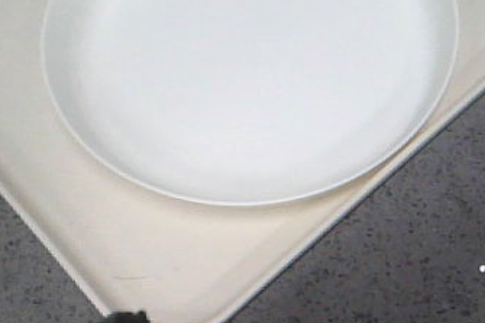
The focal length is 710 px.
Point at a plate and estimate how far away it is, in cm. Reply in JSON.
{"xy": [248, 44], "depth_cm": 33.5}
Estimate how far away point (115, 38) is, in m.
0.337
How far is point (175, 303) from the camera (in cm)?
28.3
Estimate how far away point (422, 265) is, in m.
0.290
